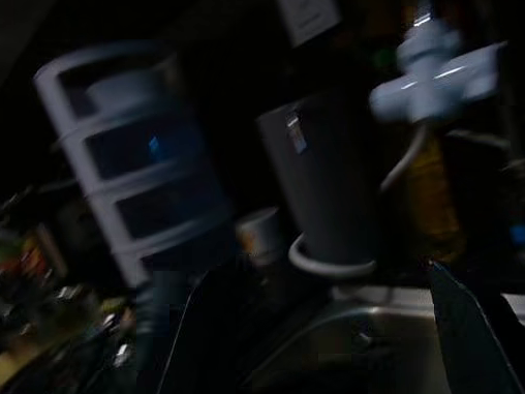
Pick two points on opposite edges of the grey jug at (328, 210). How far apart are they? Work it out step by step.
Real size ~ 21.8 cm
Edge pixels: (301, 99), (345, 278)
Size in the image = sqrt((345 - 301)**2 + (278 - 99)**2) = 184 px
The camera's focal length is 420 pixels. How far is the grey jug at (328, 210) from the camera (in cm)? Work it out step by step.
Distance from the camera = focal length * real size / size in the image = 420 * 21.8 / 184 = 49.8 cm
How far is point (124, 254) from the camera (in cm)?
64.2
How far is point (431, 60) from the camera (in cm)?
28.1
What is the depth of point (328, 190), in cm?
50.8
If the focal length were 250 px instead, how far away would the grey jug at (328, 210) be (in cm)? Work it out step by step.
Distance from the camera = focal length * real size / size in the image = 250 * 21.8 / 184 = 29.6 cm
